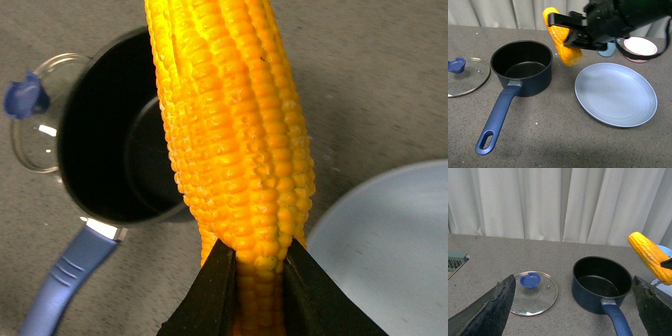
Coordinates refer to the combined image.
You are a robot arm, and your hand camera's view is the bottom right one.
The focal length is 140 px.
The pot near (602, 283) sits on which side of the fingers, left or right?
right
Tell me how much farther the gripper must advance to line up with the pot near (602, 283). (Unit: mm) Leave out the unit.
287
